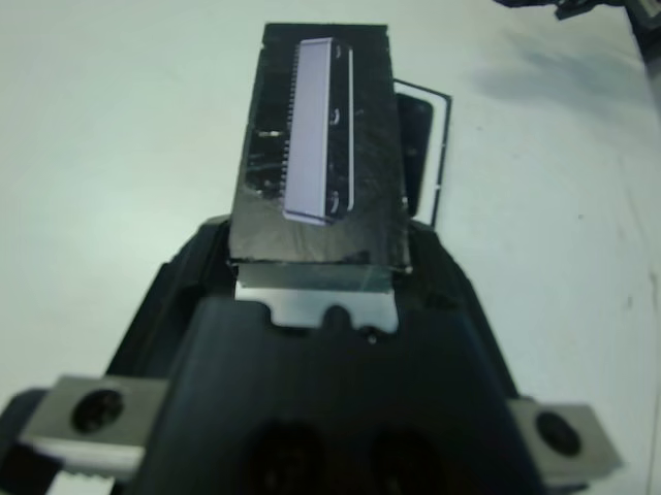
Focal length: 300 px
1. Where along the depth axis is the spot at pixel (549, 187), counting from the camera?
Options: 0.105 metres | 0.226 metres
0.226 metres
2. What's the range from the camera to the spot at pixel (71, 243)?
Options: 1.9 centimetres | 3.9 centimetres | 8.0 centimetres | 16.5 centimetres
16.5 centimetres
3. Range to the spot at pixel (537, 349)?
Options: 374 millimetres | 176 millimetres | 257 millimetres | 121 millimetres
176 millimetres
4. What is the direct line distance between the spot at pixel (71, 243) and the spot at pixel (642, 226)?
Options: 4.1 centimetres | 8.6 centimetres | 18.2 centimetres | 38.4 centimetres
38.4 centimetres
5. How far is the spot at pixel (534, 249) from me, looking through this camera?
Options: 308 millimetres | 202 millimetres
202 millimetres
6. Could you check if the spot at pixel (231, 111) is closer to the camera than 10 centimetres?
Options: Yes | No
No
